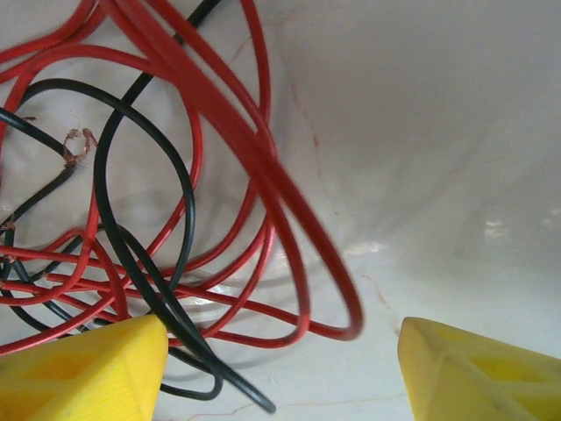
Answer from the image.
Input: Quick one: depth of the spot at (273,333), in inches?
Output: It's about 5.3 in away.
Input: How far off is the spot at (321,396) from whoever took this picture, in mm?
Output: I'd estimate 141 mm.
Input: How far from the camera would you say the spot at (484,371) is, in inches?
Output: About 2.8 in.
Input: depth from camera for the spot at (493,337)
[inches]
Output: 4.3 in or so.
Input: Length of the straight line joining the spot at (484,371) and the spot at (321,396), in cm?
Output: Around 8.5 cm, point to point.
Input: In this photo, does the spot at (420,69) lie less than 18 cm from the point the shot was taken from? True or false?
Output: true
